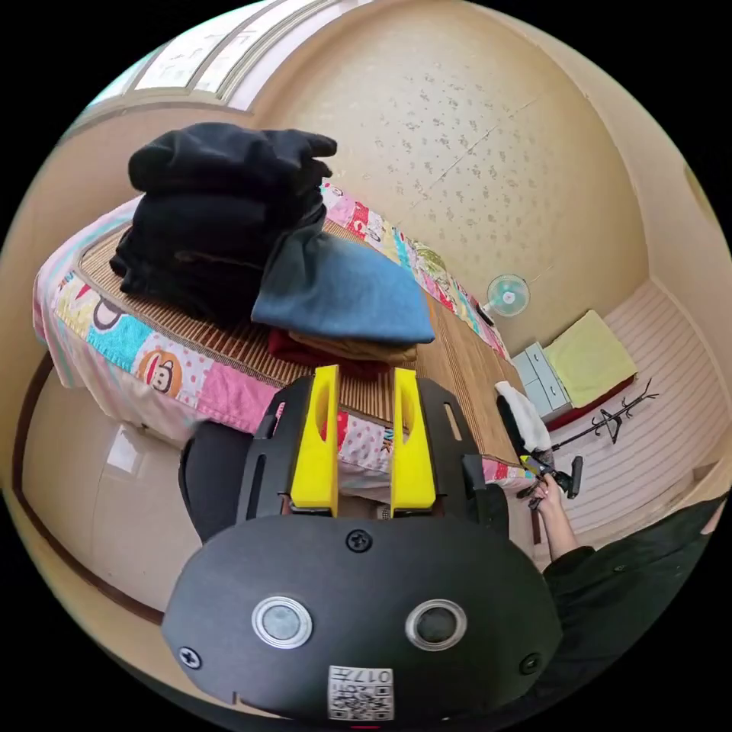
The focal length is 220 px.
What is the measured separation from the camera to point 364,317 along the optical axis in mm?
466

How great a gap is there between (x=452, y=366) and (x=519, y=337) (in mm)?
2926

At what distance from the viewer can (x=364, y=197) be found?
1.841 metres

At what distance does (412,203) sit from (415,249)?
54.8 centimetres

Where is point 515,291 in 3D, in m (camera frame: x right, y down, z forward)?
(1.674, -0.936, 2.041)

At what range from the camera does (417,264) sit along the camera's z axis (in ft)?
5.890

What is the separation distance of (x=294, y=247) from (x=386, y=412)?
49.8 centimetres

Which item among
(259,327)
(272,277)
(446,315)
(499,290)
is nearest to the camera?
(272,277)

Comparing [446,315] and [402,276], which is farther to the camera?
[446,315]

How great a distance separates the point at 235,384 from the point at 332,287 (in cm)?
30.3

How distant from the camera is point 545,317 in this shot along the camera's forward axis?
8.772ft

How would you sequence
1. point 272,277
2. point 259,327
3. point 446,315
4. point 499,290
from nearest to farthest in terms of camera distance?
1. point 272,277
2. point 259,327
3. point 446,315
4. point 499,290

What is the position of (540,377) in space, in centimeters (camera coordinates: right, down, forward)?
(266.4, 5.6, 274.1)

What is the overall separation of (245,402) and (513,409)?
1.394 metres

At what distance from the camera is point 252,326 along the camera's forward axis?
1.656ft

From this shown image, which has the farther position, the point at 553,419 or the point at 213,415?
the point at 553,419

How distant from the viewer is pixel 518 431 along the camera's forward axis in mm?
1099

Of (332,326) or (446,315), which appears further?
(446,315)

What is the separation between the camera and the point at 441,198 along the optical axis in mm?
1769

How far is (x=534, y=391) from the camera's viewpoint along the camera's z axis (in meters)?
2.765

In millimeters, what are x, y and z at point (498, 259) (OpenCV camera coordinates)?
(1599, -1414, 2189)

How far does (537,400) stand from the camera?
8.768 ft

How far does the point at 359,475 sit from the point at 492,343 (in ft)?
6.372
